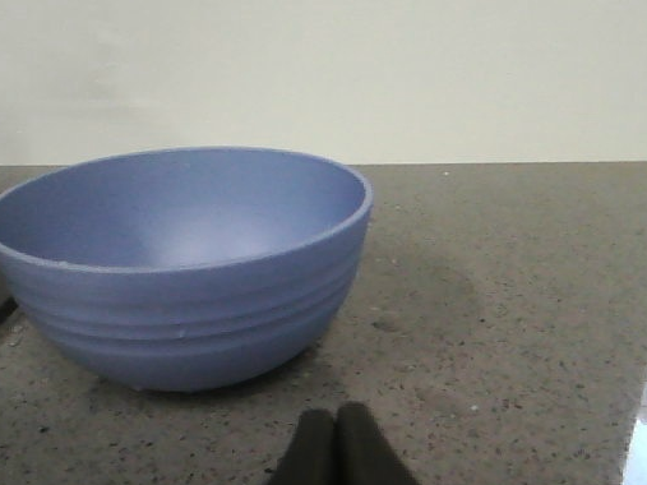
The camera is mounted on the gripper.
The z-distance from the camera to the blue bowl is 184 mm.
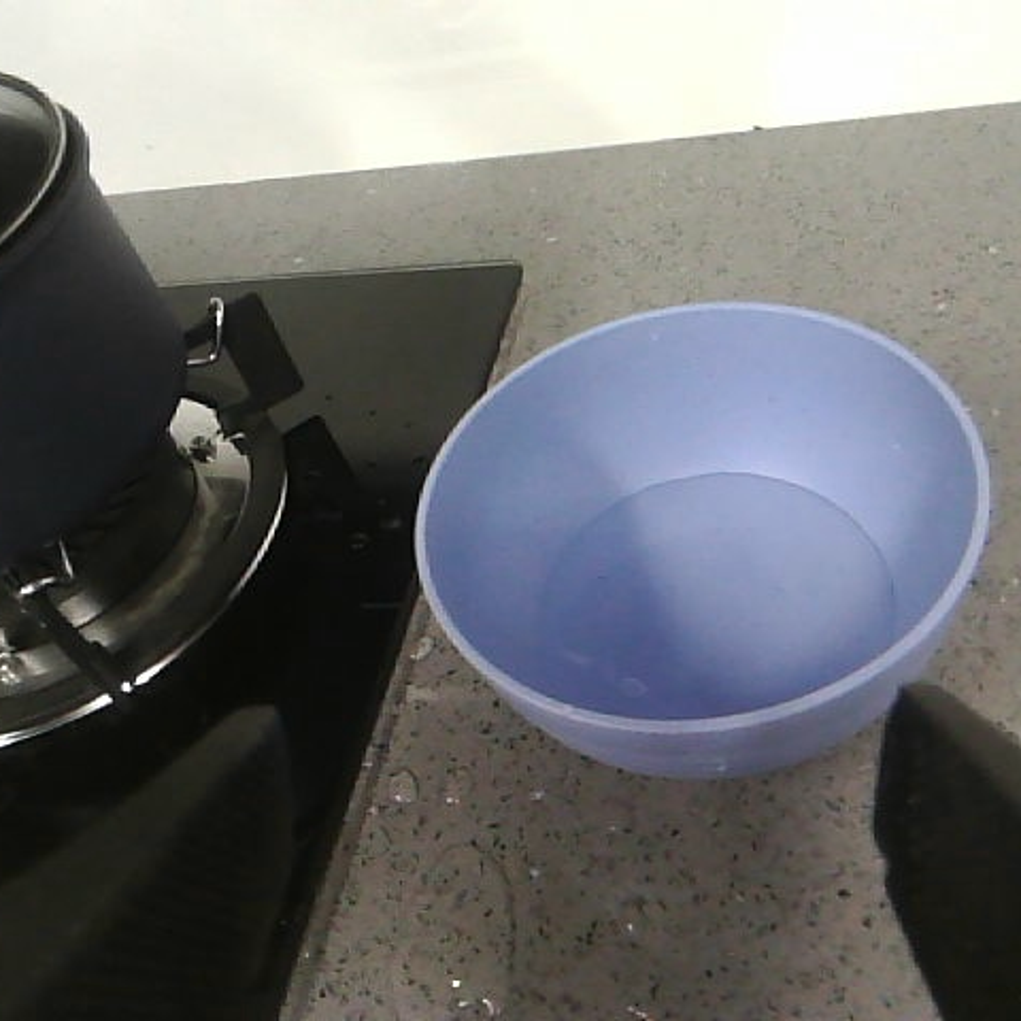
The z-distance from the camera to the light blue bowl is 333 mm.
